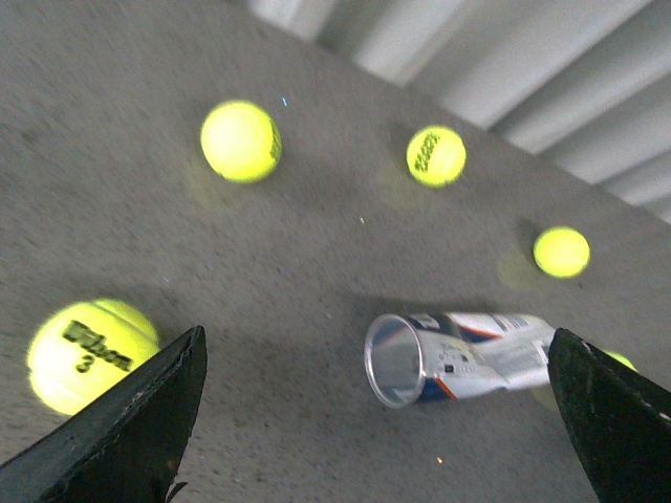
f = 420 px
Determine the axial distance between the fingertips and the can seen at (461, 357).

188mm

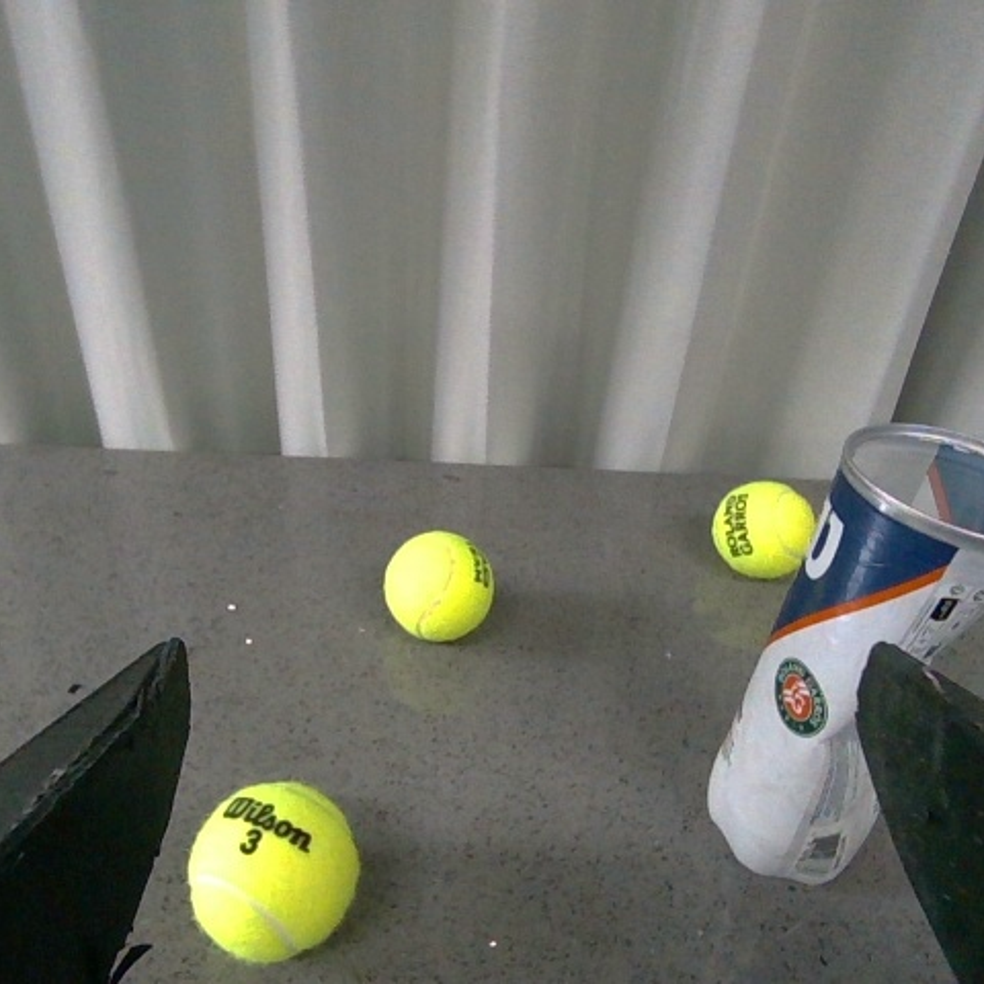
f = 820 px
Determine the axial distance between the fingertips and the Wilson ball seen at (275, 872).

122mm

